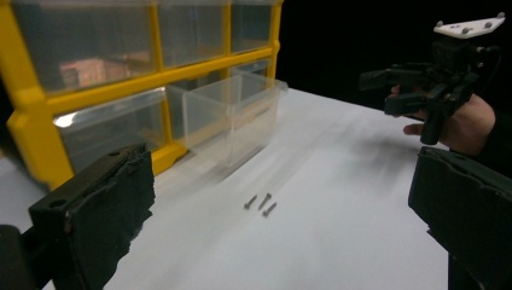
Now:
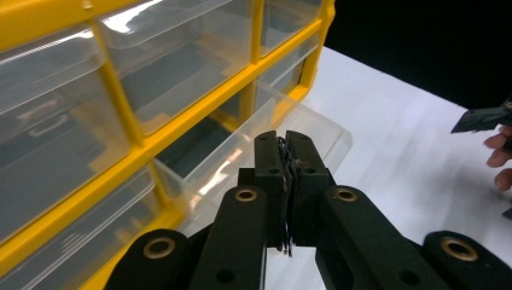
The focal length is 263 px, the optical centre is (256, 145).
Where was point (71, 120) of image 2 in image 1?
[133, 35]
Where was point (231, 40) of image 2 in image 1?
[212, 34]
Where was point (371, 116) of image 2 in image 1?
[319, 115]
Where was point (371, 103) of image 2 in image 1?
[319, 110]
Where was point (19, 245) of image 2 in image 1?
[96, 92]
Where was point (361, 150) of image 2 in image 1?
[312, 130]
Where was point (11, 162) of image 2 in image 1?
[107, 42]
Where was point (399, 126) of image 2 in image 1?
[340, 119]
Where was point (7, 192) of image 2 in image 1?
[101, 58]
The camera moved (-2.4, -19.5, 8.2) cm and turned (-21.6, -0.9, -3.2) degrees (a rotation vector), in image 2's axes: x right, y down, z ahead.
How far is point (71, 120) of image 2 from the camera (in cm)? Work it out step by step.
Match in image 1: (133, 35)
Lens distortion: small
Without the rotation = (133, 35) rotated by (21.6, 0.9, 3.2) degrees = (114, -120)
Shift in y = -120 - 120 = -240 px
Pixels from centre = -120 - 145 = -265 px
Depth = (focal length * move down - pixels from centre * move ahead) / shift = (263 * (-19.5) - (-265) * 8.2) / (-240) = (-5128.5 - (-2173)) / (-240) = -2955.5 / (-240) = 12.3 cm
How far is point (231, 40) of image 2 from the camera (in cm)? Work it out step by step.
Match in image 1: (212, 34)
Lens distortion: small
Without the rotation = (212, 34) rotated by (21.6, 0.9, 3.2) degrees = (215, -116)
Shift in y = -116 - 40 = -156 px
Pixels from centre = -116 - 145 = -261 px
Depth = (focal length * move down - pixels from centre * move ahead) / shift = (263 * (-19.5) - (-261) * 8.2) / (-156) = (-5128.5 - (-2140.2)) / (-156) = -2988.3 / (-156) = 19.2 cm
